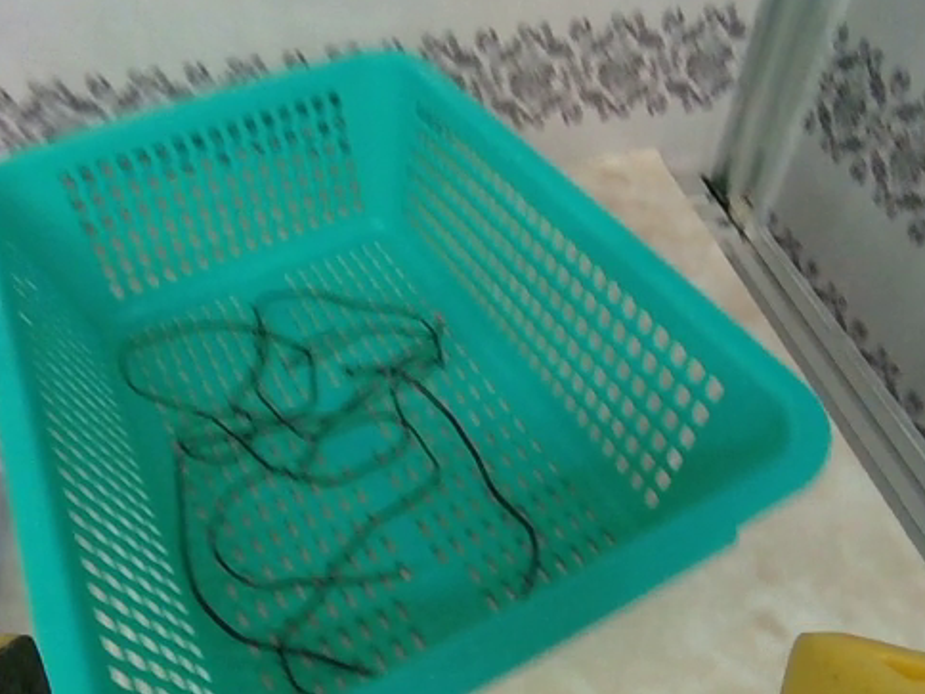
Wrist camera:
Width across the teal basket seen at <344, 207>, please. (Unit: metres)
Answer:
Approximately 0.260 m.
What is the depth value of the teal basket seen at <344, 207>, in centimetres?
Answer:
Approximately 48.5 cm.
